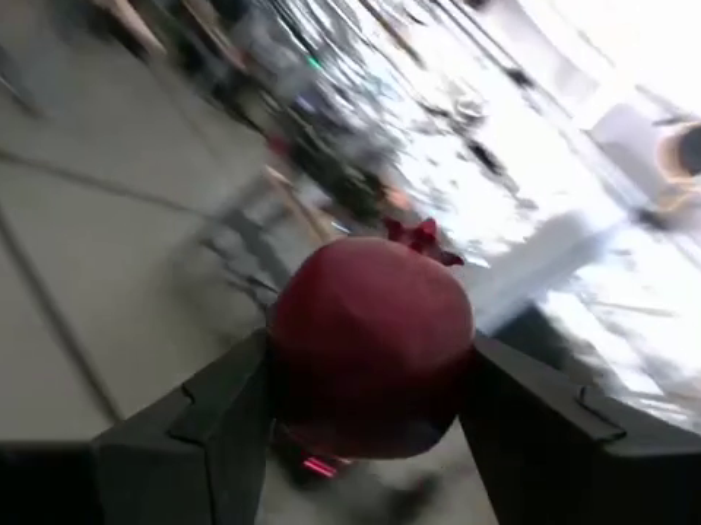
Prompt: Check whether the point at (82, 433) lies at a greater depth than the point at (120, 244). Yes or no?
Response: No.

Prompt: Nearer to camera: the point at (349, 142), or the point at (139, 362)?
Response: The point at (139, 362).

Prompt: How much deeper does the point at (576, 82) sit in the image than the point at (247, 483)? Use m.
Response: ~3.14 metres.

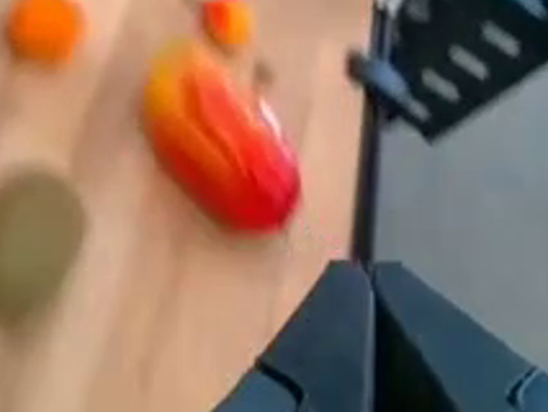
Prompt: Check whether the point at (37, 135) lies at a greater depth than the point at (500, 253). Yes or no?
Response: No.

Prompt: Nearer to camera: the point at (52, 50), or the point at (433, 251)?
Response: The point at (52, 50).

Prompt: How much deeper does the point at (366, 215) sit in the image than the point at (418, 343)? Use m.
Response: ~0.48 metres.

